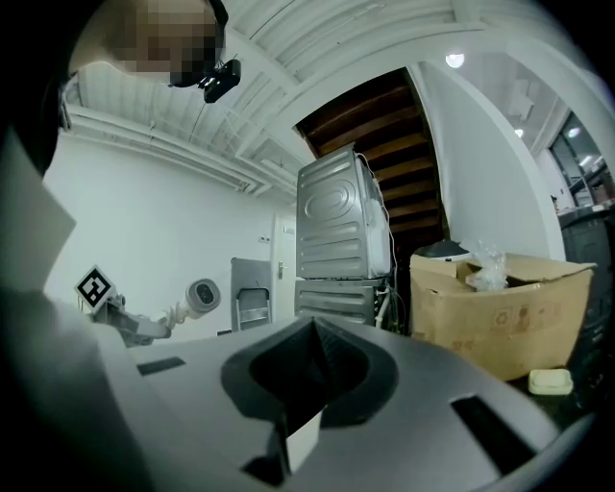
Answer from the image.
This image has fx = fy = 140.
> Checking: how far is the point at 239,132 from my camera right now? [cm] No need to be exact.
145cm
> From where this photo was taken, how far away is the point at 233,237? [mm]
2043mm
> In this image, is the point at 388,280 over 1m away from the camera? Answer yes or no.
no
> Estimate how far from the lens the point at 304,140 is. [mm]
1493mm
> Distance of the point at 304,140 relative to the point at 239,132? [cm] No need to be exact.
85cm
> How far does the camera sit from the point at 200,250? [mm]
1638mm
